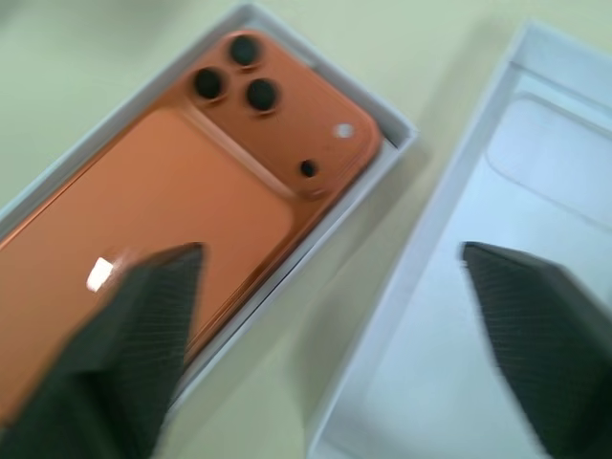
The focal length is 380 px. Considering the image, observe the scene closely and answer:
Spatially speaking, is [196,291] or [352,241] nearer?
[196,291]

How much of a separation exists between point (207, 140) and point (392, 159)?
3.08 inches

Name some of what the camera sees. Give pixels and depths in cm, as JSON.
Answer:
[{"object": "lid", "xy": [497, 287], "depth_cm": 8.4}]

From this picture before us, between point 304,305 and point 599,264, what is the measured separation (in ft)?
0.405

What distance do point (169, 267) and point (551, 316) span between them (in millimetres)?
73

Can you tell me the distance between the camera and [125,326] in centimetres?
6.0

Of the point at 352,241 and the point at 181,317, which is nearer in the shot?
the point at 181,317

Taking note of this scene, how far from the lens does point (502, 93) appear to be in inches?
6.91

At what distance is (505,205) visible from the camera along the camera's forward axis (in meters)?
0.161

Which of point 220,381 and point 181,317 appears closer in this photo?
point 181,317

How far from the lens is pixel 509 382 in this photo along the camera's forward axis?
0.079 metres

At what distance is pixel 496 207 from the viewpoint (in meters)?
0.160

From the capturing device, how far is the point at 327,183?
14.1 centimetres

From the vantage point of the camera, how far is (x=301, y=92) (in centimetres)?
14.9

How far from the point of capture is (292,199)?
140 mm

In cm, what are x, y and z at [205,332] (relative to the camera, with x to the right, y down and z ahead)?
(-3.2, 3.4, 12.5)

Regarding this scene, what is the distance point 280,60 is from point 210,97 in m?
0.032

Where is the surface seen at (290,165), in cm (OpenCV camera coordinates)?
(-0.4, -2.4, 14.3)
